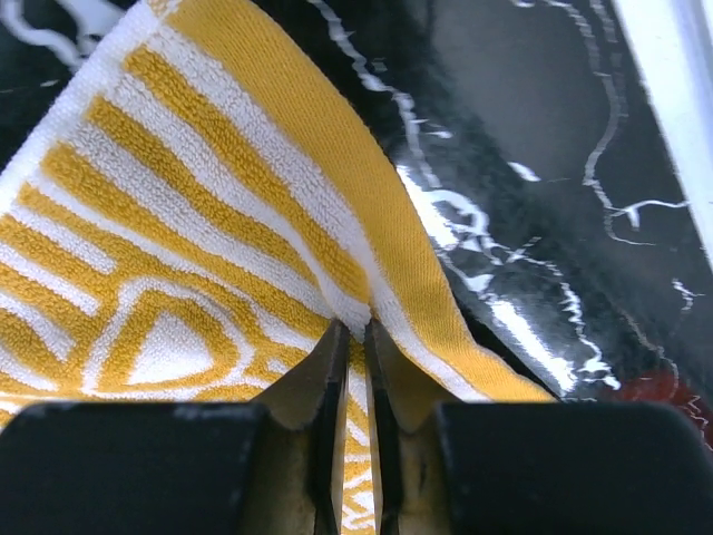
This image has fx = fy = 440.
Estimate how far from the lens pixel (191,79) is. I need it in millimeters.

~102 mm

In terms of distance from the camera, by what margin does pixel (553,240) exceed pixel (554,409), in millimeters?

~105 mm

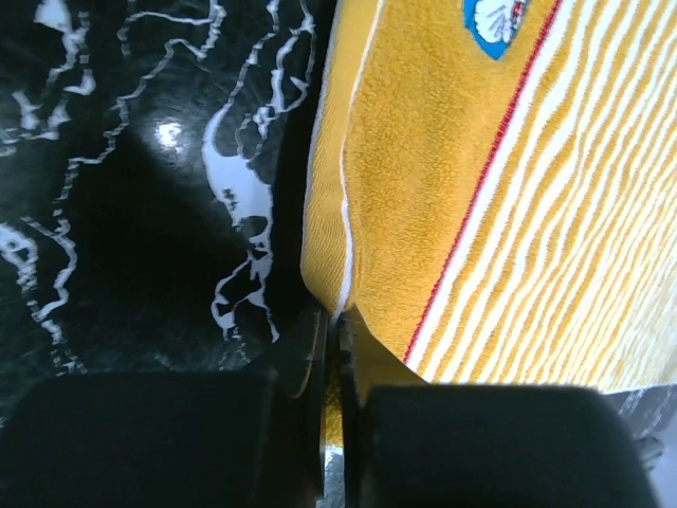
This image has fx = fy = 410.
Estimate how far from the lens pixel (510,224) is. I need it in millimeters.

~197 mm

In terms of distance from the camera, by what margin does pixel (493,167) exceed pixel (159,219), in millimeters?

~65 mm

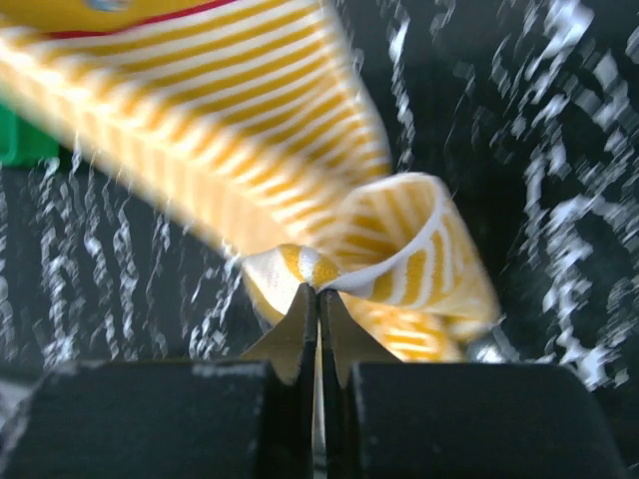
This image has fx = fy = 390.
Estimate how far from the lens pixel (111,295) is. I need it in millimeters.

~493 mm

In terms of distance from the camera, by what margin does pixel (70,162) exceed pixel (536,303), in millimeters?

~214 mm

